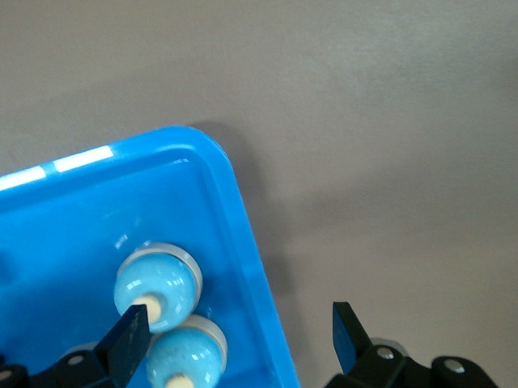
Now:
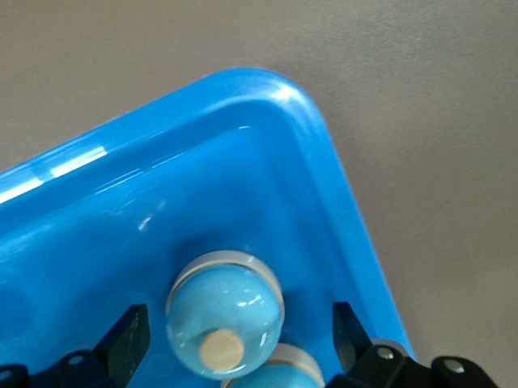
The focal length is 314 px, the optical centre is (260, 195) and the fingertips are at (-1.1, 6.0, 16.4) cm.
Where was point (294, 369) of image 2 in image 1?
[201, 333]
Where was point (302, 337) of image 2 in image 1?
[214, 312]
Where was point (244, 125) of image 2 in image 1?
[183, 159]
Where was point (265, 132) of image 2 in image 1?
[197, 167]
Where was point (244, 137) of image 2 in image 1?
[183, 167]
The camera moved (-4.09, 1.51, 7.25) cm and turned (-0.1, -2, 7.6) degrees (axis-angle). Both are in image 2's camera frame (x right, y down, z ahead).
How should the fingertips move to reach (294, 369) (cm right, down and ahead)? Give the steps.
In image 1: (201, 333)
Lens distortion: small
Corrected for the turn = (201, 333) rotated by (0.1, 2, -7.6) degrees = (231, 338)
Shift in x = 231 − 294 = -63 px
Pixels from centre = 231 − 260 = -29 px
Depth = (focal length × move right − pixels from centre × move ahead) / shift = (314 × (-4.09) − (-29) × 7.25) / (-63) = (-1284.26 − (-210.25)) / (-63) = -1074.01 / (-63) = 17.0 cm
Right of the camera ≈ 1.8 cm
Down from the camera ≈ 9.6 cm
Offset = (right, down, depth) − fingertips = (1.8, 9.6, 17.0) − (-1.1, 6.0, 16.4) = (2.9, 3.6, 0.6) cm
Between the fingers? no
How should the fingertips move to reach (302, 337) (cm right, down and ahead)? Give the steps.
In image 1: (214, 312)
Lens distortion: small
Corrected for the turn = (214, 312) rotated by (0.1, 2, -7.6) degrees = (241, 315)
Shift in x = 241 − 302 = -61 px
Pixels from centre = 241 − 260 = -19 px
Depth = (focal length × move right − pixels from centre × move ahead) / shift = (314 × (-4.09) − (-19) × 7.25) / (-61) = (-1284.26 − (-137.75)) / (-61) = -1146.51 / (-61) = 18.8 cm
Right of the camera = (x − centre x) × depth / focal length = (302 − 260) × 18.8 / 314 = 2.5 cm
Down from the camera = (y − centre y) × depth / focal length = (337 − 195) × 18.8 / 314 = 8.5 cm
Offset = (right, down, depth) − fingertips = (2.5, 8.5, 18.8) − (-1.1, 6.0, 16.4) = (3.6, 2.5, 2.4) cm
Between the fingers? no
